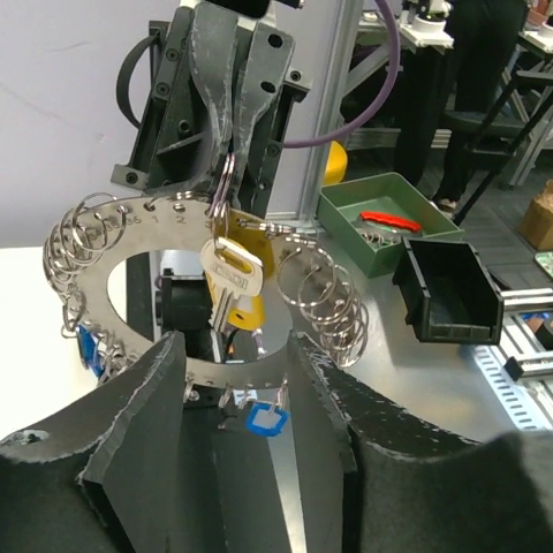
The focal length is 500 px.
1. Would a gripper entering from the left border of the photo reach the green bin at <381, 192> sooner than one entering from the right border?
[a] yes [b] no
[b]
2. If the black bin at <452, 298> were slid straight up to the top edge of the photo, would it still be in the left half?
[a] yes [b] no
[b]
